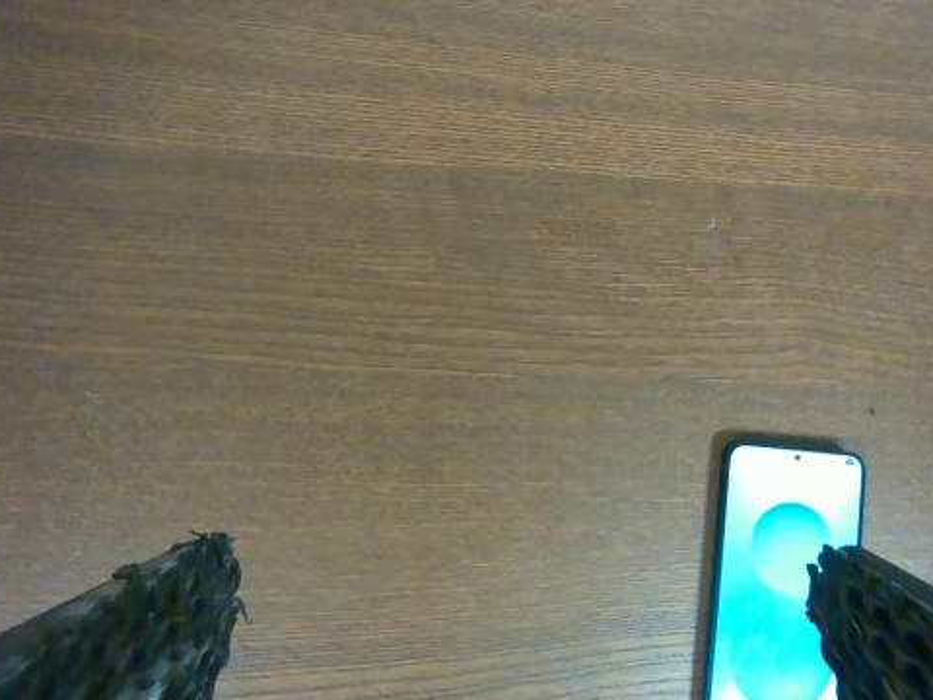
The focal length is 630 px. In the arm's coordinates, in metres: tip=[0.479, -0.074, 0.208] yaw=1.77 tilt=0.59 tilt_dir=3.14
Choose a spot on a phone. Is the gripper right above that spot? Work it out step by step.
Phone: at (792, 487)
Going straight down, the gripper lands at: (473, 472)
Gap right in the image: about 0.163 m
Gap up in the image: about -0.008 m
Image right, in the arm's axes = (cos(yaw), sin(yaw)) = (cos(1.77), sin(1.77)) = (-0.198, 0.980)
Image up, in the arm's axes = (-sin(yaw), cos(yaw)) = (-0.980, -0.198)
Move = gap right * image right + gap up * image up = 0.163 * (-0.198, 0.980) + (-0.008) * (-0.980, -0.198) = (-0.024, 0.161) m
Goal = tip + move = (0.479, -0.074) + (-0.024, 0.161) = (0.455, 0.087) m
Length of the move = sqrt((-0.024)^2 + 0.161^2) = 0.163 m
Lined up (within 0.02 m)? 0.163 >= 0.02, so no
